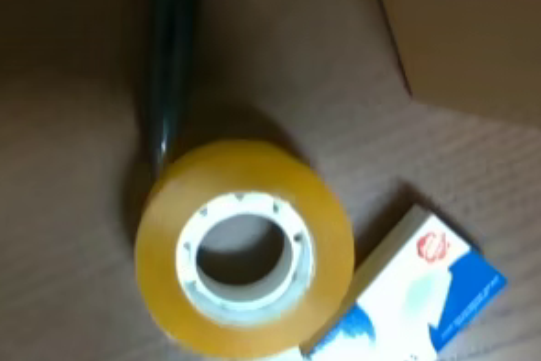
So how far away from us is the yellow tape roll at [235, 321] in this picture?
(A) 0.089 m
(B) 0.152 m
(B)
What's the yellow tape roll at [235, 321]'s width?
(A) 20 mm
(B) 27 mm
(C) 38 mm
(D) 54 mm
(D)
